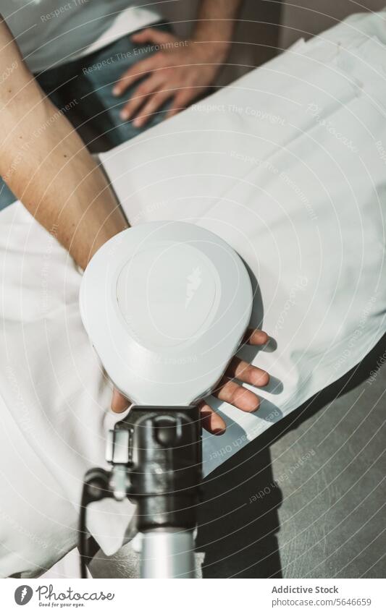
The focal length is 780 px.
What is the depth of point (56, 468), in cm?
66.1
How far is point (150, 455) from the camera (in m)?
0.654
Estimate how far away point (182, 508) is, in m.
0.667
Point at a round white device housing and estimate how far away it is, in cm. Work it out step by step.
Location: (165, 311)
Edge pixels: (161, 405), (169, 221)
Span in the image = √((169 − 161)² + (405 − 221)²) = 184 px
Physical span ≈ 15.5 cm
Distance = focal length × physical span / span in the image = 780 × 15.5 / 184 = 65.7 cm
